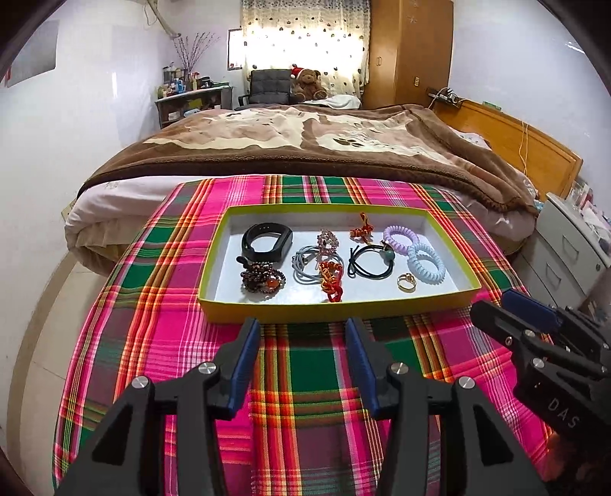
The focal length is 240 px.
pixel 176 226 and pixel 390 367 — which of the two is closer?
pixel 390 367

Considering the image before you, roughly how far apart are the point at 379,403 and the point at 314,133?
1.076 m

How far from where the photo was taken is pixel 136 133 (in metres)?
1.428

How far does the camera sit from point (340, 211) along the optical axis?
298 millimetres

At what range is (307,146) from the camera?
73.1cm

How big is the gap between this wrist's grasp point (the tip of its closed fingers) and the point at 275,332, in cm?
7.6

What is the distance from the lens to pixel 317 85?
1.953 meters

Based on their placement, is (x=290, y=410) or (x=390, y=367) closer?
(x=390, y=367)

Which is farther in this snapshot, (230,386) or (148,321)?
(148,321)

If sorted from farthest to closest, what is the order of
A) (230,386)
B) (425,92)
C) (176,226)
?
1. (425,92)
2. (176,226)
3. (230,386)

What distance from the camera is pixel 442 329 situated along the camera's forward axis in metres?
0.200

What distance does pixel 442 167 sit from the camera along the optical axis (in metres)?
0.547

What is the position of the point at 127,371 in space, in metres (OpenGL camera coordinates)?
(-0.155, -0.097, -0.150)

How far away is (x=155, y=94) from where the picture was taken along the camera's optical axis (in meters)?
1.549

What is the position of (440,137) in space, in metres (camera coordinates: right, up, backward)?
(0.812, 0.736, -1.062)

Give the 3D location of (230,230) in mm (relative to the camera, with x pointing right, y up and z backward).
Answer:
(-91, 41, -291)

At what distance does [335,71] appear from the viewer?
1.913m

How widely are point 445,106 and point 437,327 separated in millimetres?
2101

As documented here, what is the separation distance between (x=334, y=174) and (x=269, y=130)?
54.3 centimetres

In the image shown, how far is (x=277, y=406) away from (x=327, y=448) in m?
0.050

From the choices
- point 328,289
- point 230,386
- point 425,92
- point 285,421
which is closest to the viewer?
point 230,386

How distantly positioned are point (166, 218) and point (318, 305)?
27.6 cm

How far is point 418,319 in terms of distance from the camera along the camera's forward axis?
21.0cm

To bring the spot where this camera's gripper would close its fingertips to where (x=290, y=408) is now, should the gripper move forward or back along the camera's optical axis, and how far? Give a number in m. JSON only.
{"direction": "forward", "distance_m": 0.020}

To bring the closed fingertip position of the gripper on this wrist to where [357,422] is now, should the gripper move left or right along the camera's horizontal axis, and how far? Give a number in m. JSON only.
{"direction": "right", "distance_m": 0.042}

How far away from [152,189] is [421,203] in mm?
602

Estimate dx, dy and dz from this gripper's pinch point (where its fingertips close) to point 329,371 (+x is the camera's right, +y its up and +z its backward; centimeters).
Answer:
(2.3, -5.2, -4.3)
